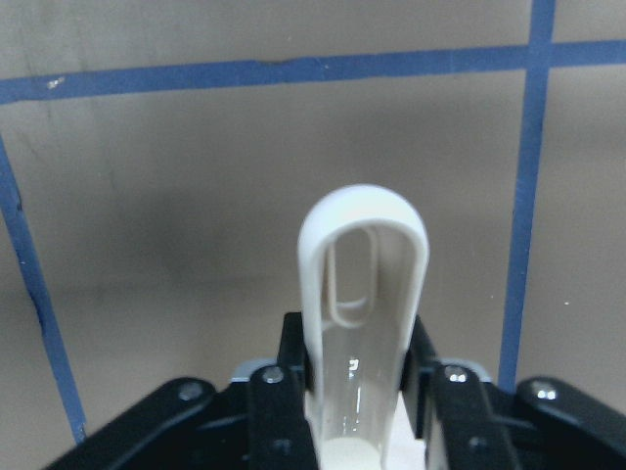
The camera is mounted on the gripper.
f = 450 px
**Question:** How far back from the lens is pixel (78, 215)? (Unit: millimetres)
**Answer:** 209 mm

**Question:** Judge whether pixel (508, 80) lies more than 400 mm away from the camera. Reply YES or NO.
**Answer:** NO

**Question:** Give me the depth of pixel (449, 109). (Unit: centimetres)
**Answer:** 19.9 cm

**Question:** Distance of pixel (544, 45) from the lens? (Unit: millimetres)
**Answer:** 192 mm

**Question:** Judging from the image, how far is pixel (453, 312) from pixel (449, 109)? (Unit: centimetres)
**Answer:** 10.0 cm

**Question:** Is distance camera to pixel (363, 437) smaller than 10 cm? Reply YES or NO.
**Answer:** NO

